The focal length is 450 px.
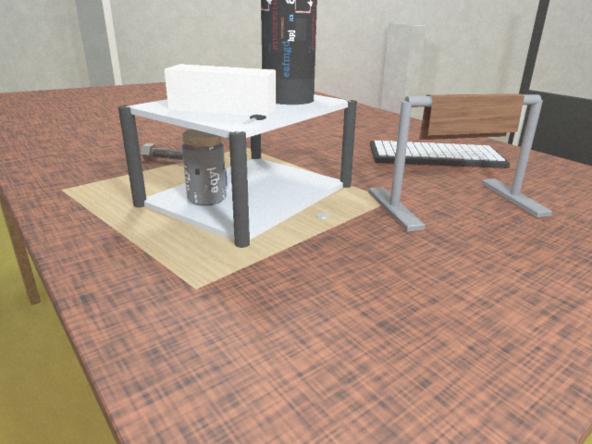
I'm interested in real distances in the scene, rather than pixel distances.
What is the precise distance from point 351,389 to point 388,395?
33 millimetres

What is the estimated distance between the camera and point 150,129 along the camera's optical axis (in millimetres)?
1184

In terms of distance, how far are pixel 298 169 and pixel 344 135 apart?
138 millimetres

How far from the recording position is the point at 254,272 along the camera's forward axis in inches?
22.93

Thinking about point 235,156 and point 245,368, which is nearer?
point 245,368

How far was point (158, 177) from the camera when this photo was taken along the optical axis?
34.63 inches

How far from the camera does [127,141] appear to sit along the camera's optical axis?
2.316 feet

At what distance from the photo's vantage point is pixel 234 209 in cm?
61.5

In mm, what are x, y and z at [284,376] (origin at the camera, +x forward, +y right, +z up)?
(422, -10, -143)

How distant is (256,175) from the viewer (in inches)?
34.35

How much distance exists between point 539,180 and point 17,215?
95.1 centimetres

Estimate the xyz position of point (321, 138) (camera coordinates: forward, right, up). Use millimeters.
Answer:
(1156, 66, 214)

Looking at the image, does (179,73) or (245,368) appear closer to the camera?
(245,368)

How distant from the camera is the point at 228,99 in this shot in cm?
66.1

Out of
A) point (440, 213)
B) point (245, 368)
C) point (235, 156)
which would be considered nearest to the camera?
point (245, 368)

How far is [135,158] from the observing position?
719 mm

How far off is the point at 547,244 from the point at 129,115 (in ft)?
2.146

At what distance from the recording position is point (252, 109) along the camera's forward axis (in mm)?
662

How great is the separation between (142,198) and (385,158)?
0.509 meters

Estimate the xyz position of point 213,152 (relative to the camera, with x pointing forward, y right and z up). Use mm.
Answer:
(702, -126, 107)

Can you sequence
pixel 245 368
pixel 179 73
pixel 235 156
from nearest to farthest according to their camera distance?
pixel 245 368
pixel 235 156
pixel 179 73

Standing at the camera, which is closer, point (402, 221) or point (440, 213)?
point (402, 221)

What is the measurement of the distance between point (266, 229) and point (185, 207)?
144 millimetres
